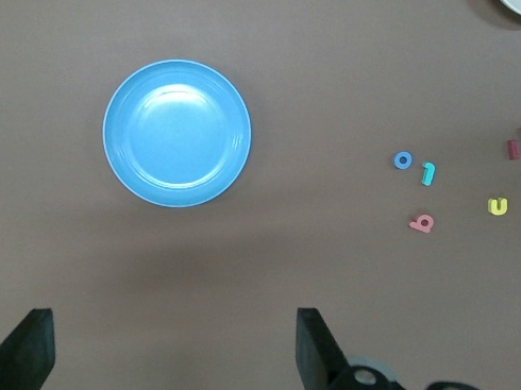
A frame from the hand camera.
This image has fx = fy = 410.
Q1. Compute the left/right, up/down and forward/back components of the move to the blue plate at x=175, y=131, in the hand frame.
a) 1.0 inches to the left; 2.7 inches up; 16.2 inches forward
b) 1.0 inches to the right; 2.7 inches down; 16.2 inches forward
c) 1.0 inches to the right; 2.7 inches up; 16.2 inches forward
d) 1.0 inches to the left; 2.7 inches down; 16.2 inches forward
A1. a

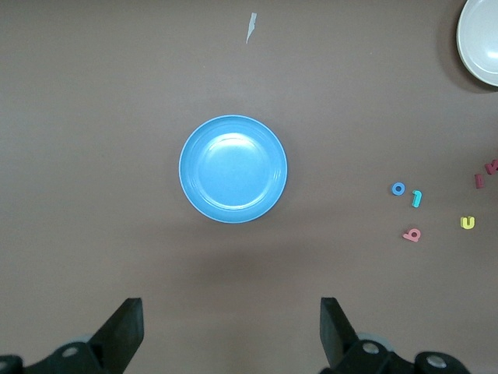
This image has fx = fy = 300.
Q2. Compute the left/right, up/down and forward/back components of the move to the blue plate at x=232, y=167, in the hand frame.
a) 1.0 inches to the left; 2.7 inches up; 16.3 inches forward
b) 1.0 inches to the right; 2.7 inches up; 16.3 inches forward
c) 1.0 inches to the right; 2.7 inches down; 16.3 inches forward
d) 1.0 inches to the left; 2.7 inches down; 16.3 inches forward
A2. a

